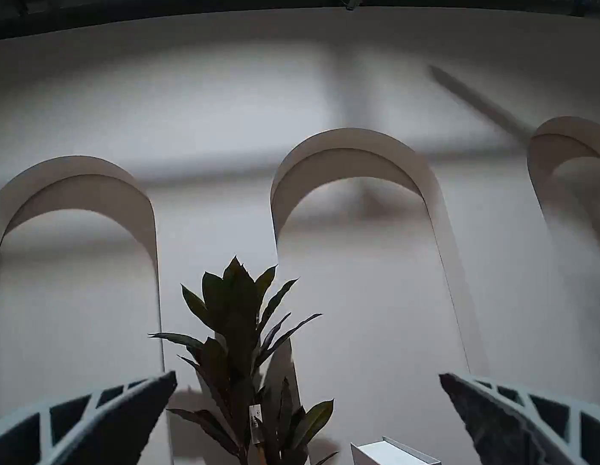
* **pixel column 134, row 141 range from camera (cm):** 187
* **viewer distance to pixel column 426, row 342 (cm):** 183
* **pixel column 519, row 164 depth from viewpoint (cm):** 199
* **camera range to pixel column 369, row 145 (cm):** 209
* **estimated depth of pixel column 598, row 111 (cm):** 218
* **pixel column 260, row 166 range from camera (cm):** 188
* **pixel column 475, row 184 observed depth (cm):** 193
